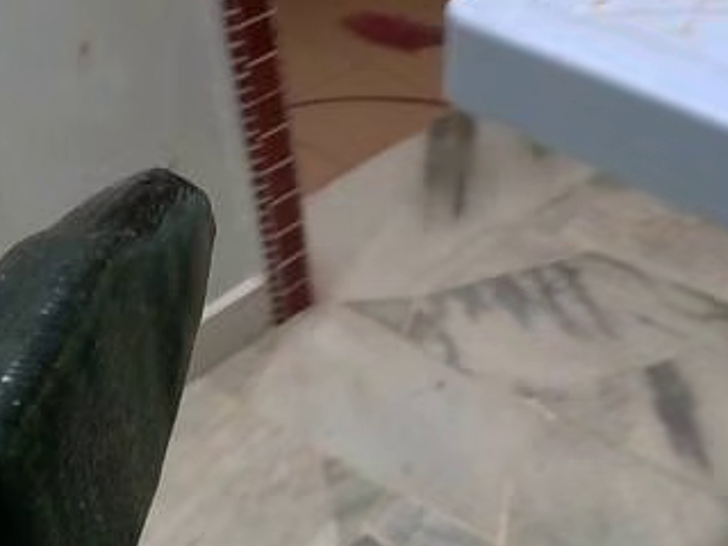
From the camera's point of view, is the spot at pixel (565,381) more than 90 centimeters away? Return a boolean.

true

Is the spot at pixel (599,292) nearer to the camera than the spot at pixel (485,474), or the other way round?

The spot at pixel (485,474) is closest.

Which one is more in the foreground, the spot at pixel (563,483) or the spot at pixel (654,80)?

That would be the spot at pixel (654,80).

